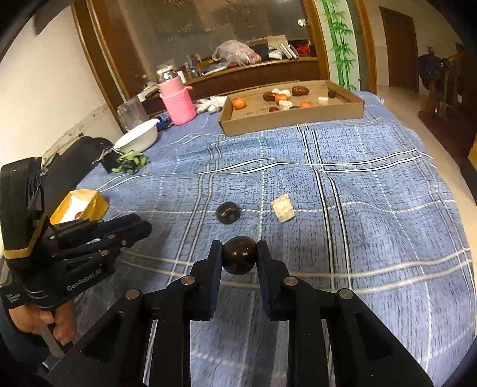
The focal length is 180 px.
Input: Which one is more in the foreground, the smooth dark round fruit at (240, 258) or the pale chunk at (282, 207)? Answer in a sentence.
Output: Looking at the smooth dark round fruit at (240, 258) and the pale chunk at (282, 207), what sits nearer the lens is the smooth dark round fruit.
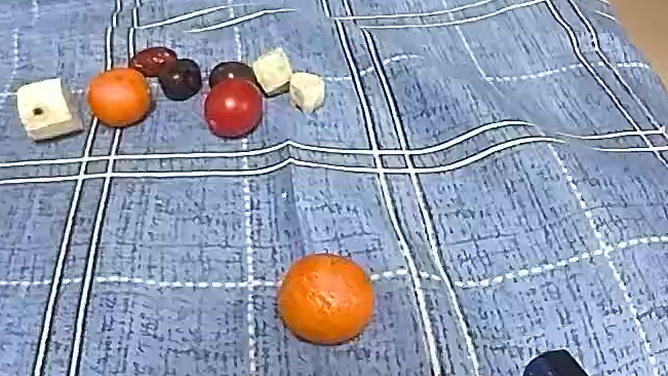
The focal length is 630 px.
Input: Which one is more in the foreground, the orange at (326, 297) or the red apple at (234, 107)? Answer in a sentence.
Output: Looking at the orange at (326, 297) and the red apple at (234, 107), what sits nearer the lens is the orange.
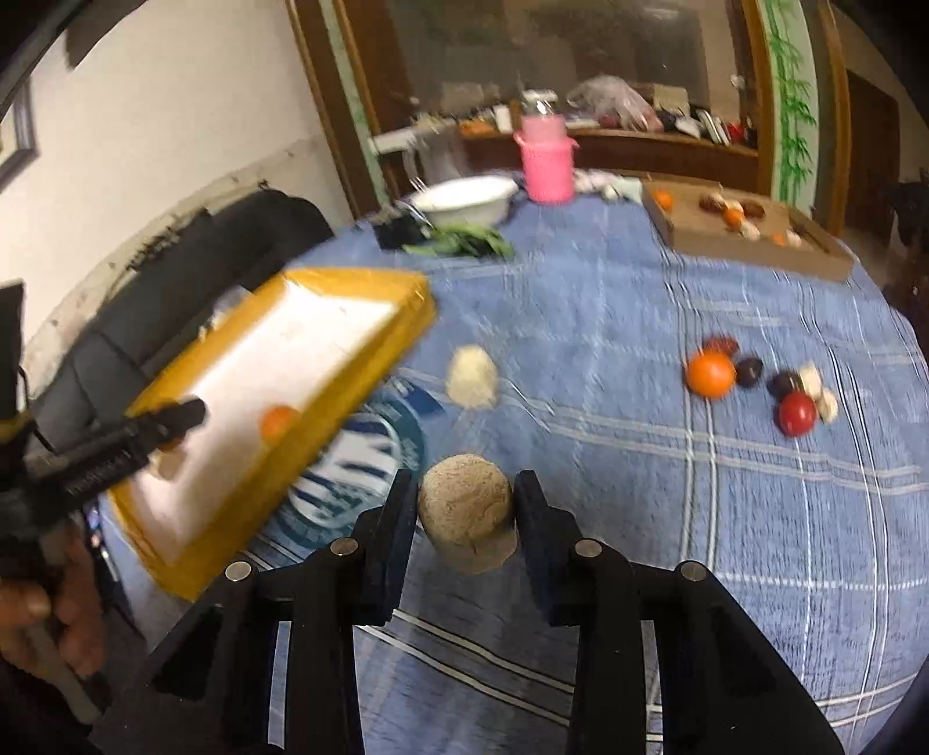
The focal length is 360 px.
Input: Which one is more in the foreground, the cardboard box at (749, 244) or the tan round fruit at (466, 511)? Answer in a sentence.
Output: Looking at the cardboard box at (749, 244) and the tan round fruit at (466, 511), what sits nearer the lens is the tan round fruit.
